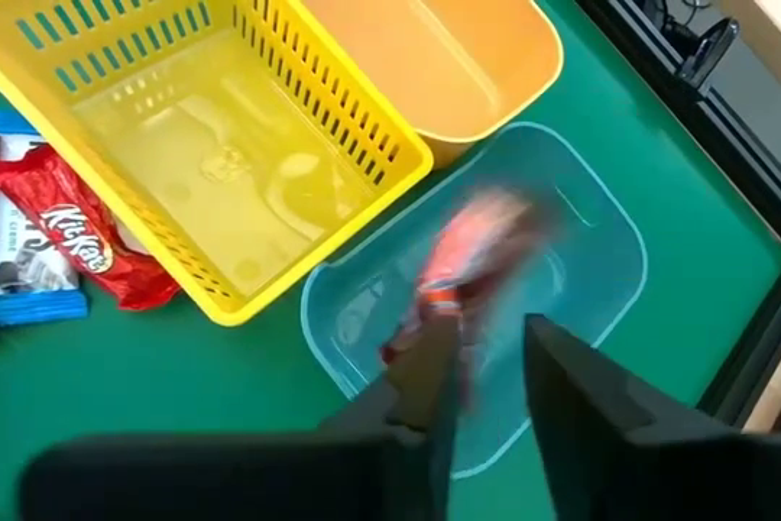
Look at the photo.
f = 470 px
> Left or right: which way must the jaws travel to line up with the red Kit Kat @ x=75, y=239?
left
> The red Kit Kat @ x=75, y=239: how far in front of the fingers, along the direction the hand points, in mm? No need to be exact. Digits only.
86
